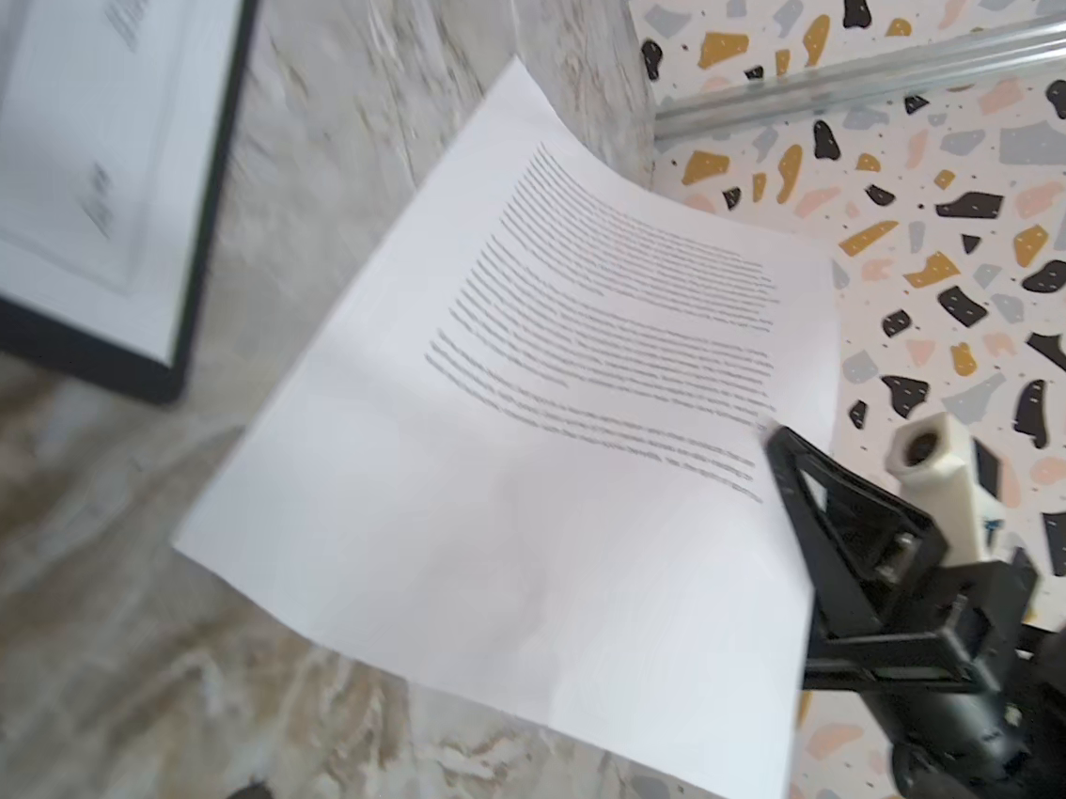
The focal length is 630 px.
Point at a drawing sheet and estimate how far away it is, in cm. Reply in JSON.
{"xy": [492, 498], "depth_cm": 21.8}
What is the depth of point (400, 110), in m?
0.23
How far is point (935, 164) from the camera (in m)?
0.63
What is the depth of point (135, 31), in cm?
13.9
